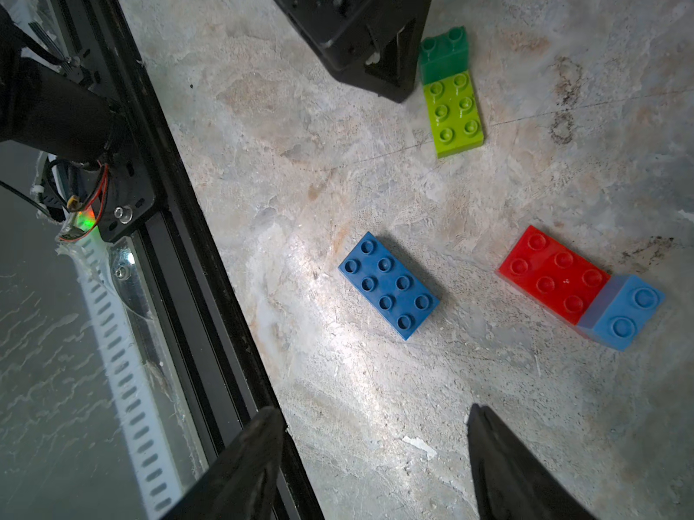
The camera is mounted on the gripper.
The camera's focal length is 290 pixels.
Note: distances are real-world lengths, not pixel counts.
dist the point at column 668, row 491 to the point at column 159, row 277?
14.7 inches
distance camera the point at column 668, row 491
5.7 inches
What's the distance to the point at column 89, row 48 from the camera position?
12.8 inches
